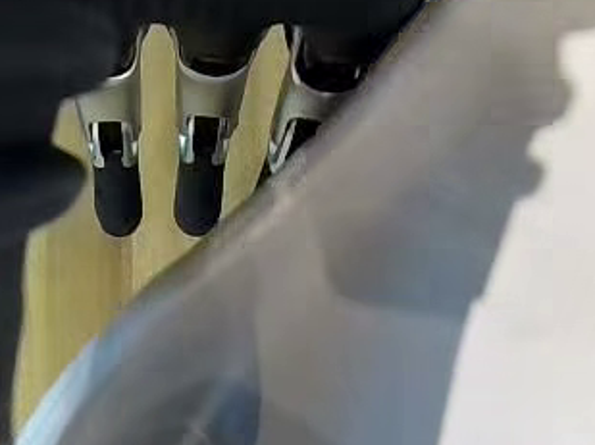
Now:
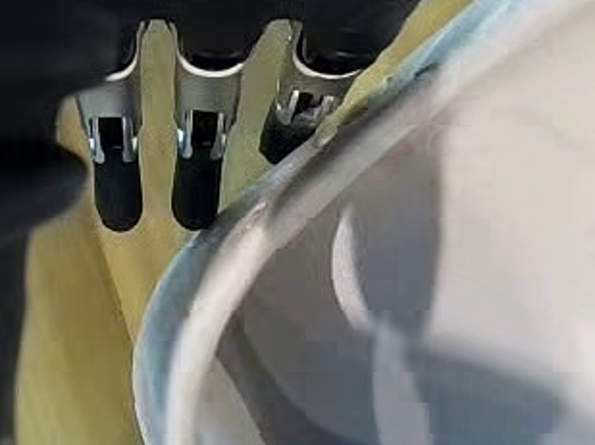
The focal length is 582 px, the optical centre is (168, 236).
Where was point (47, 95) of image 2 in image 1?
on the gripper
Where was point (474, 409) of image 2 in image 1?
out of view
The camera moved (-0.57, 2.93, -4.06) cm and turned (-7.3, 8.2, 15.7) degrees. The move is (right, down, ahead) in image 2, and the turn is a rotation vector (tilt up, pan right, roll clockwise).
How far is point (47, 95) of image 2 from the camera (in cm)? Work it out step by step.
In image 1: it moves with the camera, so can't triangulate
Depth by eye ≈ 5.3 cm
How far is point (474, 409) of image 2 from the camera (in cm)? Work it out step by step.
In image 1: out of view, so can't triangulate
Depth by eye ≈ 13.3 cm
